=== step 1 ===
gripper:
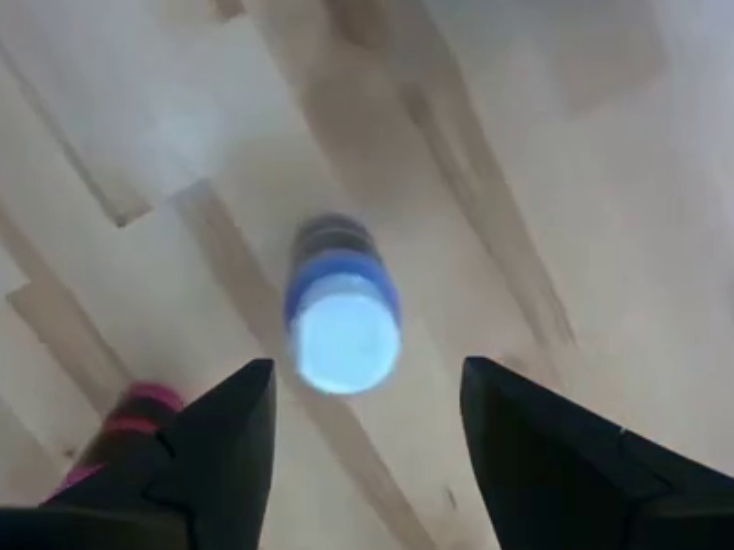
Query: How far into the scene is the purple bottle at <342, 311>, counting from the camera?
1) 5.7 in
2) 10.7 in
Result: 1
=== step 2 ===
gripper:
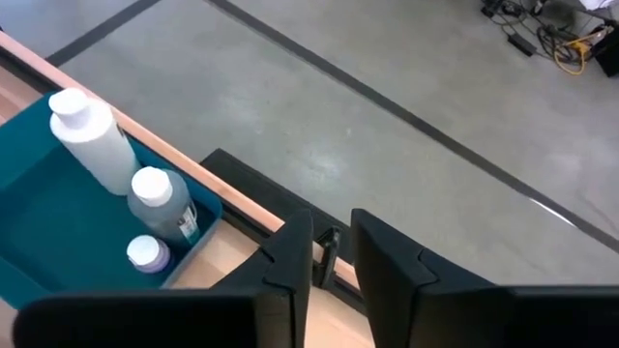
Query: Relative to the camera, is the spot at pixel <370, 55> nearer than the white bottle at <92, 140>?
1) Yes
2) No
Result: 2
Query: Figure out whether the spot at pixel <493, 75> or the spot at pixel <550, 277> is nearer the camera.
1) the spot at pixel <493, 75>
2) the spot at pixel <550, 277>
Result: 2
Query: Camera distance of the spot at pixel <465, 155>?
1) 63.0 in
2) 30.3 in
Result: 1
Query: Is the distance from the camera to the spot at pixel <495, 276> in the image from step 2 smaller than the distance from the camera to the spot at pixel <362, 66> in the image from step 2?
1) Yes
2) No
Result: 1
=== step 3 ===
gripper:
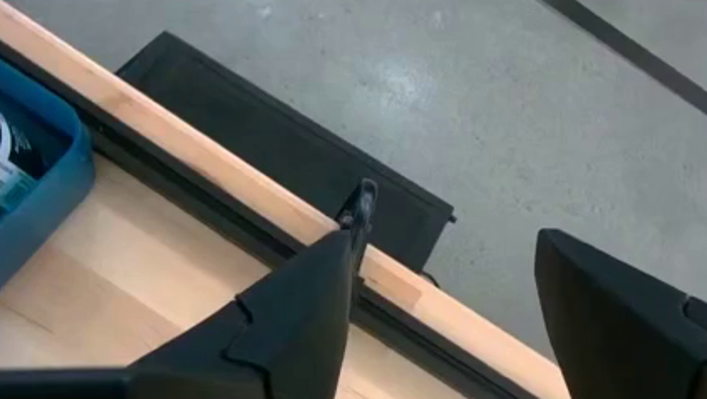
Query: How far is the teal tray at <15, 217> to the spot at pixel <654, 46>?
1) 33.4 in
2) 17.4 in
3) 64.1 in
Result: 3
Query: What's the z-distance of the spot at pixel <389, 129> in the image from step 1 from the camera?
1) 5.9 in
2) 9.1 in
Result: 2
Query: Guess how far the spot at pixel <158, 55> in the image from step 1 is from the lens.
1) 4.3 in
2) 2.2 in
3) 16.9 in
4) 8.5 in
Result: 4
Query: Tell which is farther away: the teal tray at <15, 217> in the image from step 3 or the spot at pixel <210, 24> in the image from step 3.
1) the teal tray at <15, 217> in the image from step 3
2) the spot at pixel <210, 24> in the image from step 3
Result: 2
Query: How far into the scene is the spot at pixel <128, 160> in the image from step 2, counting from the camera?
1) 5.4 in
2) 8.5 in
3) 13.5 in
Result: 3
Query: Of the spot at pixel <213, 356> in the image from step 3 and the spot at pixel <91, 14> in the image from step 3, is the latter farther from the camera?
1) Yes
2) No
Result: 1
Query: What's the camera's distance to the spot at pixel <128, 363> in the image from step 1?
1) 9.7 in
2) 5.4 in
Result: 1
